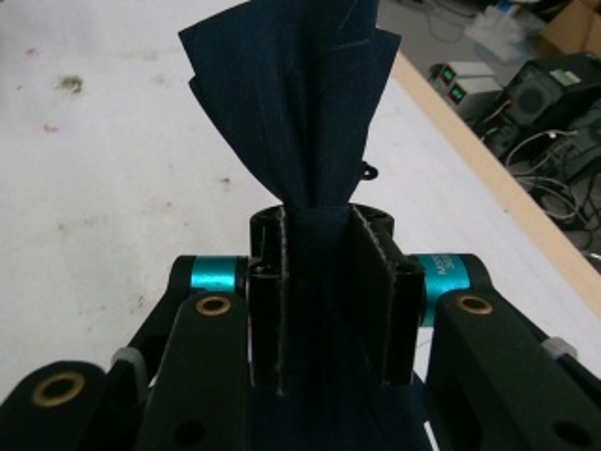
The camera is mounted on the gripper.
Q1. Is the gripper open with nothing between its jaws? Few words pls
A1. No, it's holding fabric

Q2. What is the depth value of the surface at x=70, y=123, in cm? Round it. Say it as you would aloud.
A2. Thirty centimetres

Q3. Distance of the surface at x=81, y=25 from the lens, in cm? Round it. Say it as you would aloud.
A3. Thirty-eight centimetres

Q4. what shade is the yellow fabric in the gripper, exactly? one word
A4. Navy

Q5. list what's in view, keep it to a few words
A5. Dark blue fabric, gripper, white table, cables, electronic equipment, cardboard box

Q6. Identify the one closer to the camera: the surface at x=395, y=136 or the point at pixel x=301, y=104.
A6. The point at pixel x=301, y=104

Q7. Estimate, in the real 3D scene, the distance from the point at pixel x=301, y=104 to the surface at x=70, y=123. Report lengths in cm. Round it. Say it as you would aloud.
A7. Twenty-seven centimetres

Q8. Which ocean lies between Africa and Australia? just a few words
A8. The Indian Ocean

